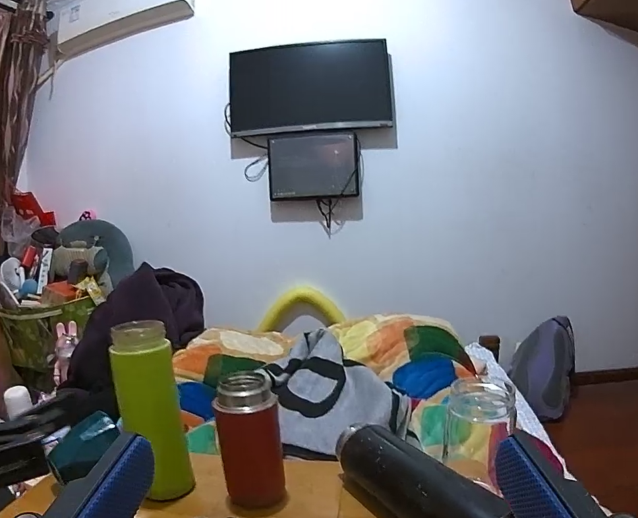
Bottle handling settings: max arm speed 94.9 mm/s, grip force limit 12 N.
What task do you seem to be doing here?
Handling bottles on a table

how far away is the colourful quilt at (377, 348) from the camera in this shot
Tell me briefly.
Approximately 1036 mm.

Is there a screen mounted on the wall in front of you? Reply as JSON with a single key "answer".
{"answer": "yes"}

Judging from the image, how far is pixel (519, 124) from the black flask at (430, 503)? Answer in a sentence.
I'd say 1927 mm.

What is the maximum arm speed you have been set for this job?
94.9 mm/s

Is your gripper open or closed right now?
Your gripper is open.

